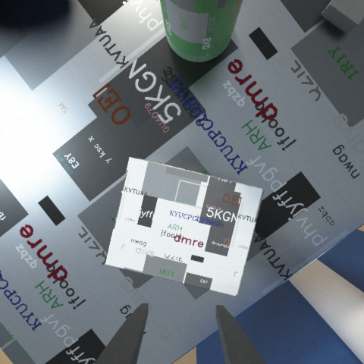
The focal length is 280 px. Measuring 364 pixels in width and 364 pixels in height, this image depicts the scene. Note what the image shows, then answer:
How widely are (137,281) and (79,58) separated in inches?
9.23

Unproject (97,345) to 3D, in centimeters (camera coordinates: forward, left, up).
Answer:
(29.2, 8.9, -17.3)

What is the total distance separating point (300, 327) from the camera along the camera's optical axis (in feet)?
1.906

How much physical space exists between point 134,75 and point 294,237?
0.230 meters

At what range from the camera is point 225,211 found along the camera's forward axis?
0.669 ft

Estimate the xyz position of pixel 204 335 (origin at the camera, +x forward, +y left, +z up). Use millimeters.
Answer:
(288, -24, -160)

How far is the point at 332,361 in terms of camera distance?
46.7 centimetres

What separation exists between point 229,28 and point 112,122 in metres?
0.138

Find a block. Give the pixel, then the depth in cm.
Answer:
[347,13], 25.1 cm

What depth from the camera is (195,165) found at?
0.279 meters

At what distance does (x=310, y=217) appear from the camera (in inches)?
10.99

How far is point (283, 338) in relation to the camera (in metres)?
0.584

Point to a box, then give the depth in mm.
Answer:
(184, 226), 205 mm

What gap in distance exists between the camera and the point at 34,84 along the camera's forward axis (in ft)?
0.916

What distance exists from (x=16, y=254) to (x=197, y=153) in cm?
21.7

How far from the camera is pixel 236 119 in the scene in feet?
0.905
